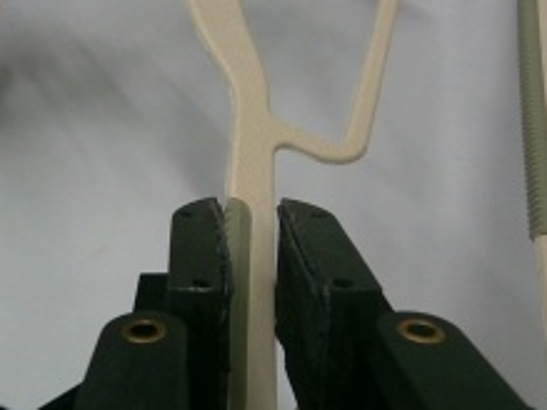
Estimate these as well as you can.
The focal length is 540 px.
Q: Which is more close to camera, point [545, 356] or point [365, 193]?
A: point [545, 356]
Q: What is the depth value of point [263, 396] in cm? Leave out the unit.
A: 8.5
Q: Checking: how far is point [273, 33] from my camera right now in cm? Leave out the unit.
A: 25.6
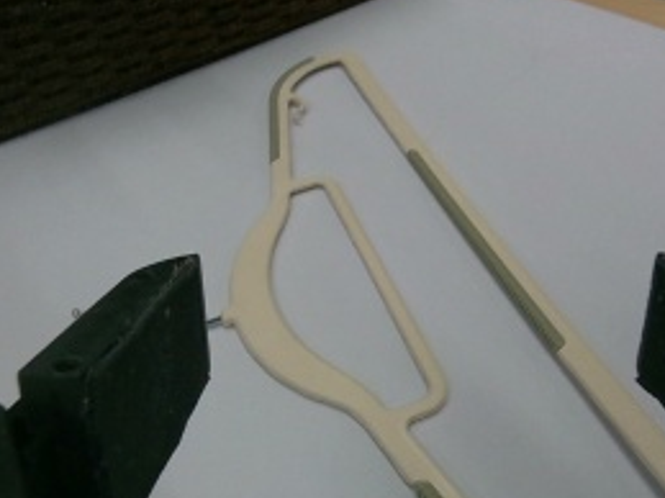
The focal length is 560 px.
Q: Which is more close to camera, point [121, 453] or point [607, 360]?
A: point [121, 453]
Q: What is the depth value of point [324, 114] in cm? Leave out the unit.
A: 36.1
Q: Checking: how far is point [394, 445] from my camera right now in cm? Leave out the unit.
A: 19.9
